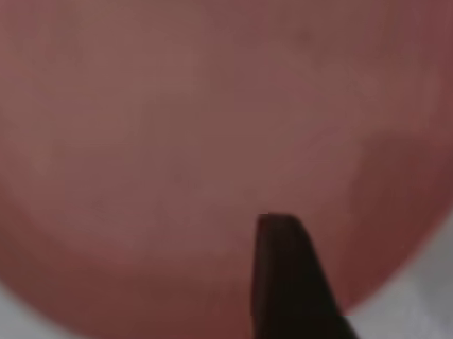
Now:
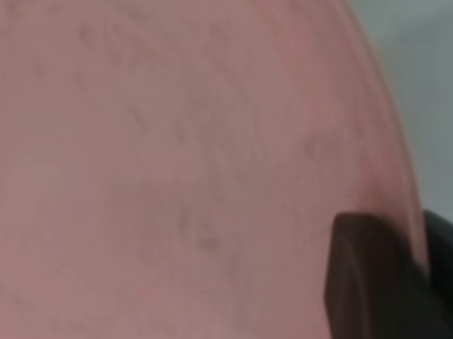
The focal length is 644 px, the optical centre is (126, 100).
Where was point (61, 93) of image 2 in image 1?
out of view
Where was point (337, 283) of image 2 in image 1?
on the gripper
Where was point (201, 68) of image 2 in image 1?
out of view
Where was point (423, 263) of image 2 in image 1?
on the gripper
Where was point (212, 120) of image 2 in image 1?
out of view
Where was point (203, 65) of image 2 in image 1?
out of view
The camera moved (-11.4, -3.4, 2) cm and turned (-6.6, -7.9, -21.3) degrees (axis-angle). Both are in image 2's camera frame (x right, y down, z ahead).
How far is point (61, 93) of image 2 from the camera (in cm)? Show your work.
In image 1: out of view, so can't triangulate
Estimated depth ≈ 17.7 cm
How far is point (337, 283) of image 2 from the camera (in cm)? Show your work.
In image 1: it moves with the camera, so can't triangulate
Estimated depth ≈ 11.4 cm
